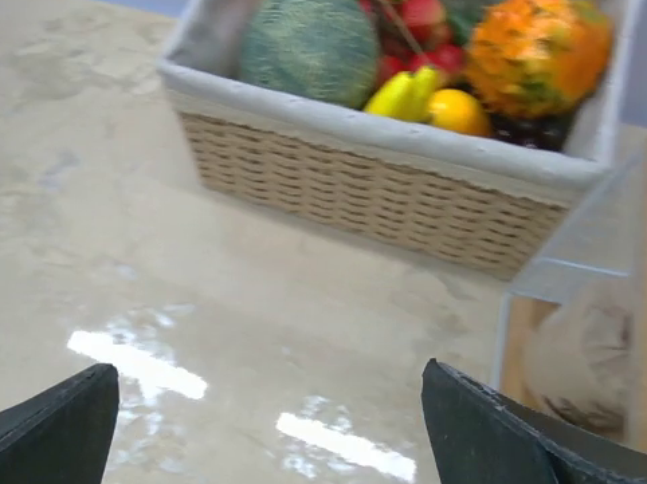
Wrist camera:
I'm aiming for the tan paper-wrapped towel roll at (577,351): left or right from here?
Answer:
right
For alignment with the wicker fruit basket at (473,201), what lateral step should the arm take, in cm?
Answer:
16.5 cm to the right
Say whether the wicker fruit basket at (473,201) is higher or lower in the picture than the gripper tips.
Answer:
higher
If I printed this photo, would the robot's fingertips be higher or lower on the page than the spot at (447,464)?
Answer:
higher
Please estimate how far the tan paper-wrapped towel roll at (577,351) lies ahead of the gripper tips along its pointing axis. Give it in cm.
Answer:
13.5 cm
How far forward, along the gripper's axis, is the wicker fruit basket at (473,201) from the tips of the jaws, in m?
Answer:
0.264 m
